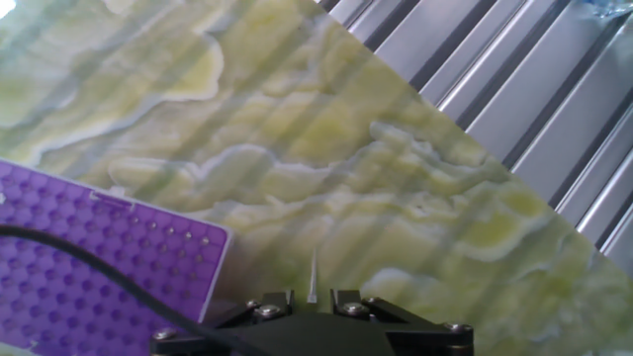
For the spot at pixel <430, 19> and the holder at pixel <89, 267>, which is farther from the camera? spot at pixel <430, 19>
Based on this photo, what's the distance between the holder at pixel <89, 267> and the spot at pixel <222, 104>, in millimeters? 120
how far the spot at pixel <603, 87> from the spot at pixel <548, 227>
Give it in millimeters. 109
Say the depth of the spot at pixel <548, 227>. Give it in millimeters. 291
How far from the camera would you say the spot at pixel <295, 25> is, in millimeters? 293
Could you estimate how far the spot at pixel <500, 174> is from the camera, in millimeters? 293
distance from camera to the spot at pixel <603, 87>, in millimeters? 312
